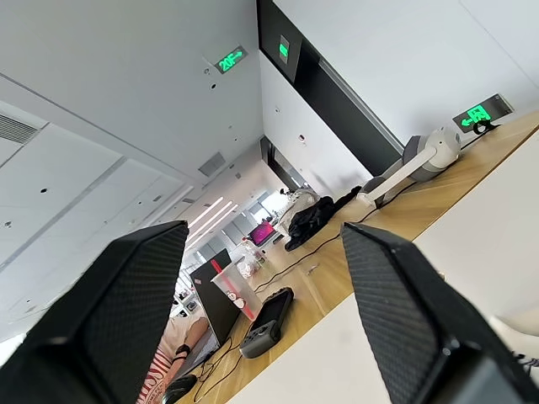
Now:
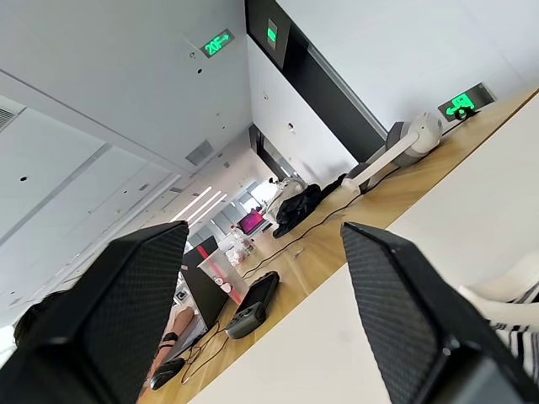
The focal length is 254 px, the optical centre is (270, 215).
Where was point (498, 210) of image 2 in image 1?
[527, 233]
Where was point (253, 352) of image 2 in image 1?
[268, 373]
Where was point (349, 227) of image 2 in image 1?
on the gripper
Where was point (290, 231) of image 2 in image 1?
[302, 245]
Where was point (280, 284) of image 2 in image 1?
[294, 302]
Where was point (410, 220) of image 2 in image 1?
[431, 238]
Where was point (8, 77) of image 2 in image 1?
[32, 94]
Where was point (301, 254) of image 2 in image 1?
[315, 270]
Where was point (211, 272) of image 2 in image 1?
[225, 286]
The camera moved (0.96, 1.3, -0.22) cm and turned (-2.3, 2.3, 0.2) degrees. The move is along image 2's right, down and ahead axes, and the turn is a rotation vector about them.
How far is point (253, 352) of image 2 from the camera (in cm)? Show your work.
Same point in image 1: (268, 373)
Lens distortion: small
Without the rotation = (268, 373) rotated by (2.3, -2.3, -0.2) degrees = (258, 359)
Parallax in y = 359 − 352 = 7 px, too small to triangulate
Depth by eye ≈ 44.8 cm
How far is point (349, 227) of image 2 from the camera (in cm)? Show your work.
Same point in image 1: it moves with the camera, so can't triangulate
Depth by eye ≈ 9.4 cm
